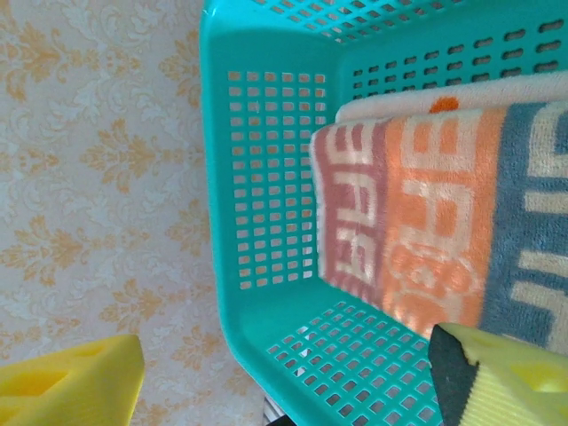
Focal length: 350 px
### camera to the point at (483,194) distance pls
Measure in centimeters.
16.1

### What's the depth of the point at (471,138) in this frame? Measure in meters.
0.160

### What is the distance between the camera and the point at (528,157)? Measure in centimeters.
14.4

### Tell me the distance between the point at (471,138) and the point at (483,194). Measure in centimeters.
2.6

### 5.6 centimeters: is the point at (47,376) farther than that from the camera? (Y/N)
Y

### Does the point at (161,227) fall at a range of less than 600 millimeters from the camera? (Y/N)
Y

